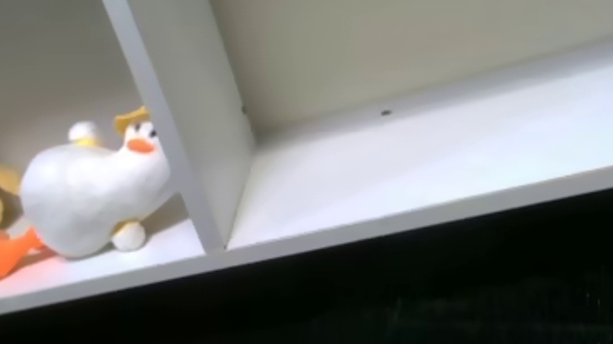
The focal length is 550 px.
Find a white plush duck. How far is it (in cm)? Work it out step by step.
Position in the image: (92, 187)
Endpoints: (55, 147), (80, 256)
Apparent size = sqrt((80 - 55)**2 + (256 - 147)**2) = 112 px
True size ~ 7.4 cm
Distance = focal length * true size / apparent size = 550 * 7.4 / 112 = 36.3 cm
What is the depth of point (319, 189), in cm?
35.2
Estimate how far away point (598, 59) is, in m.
0.400
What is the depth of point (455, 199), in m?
0.292
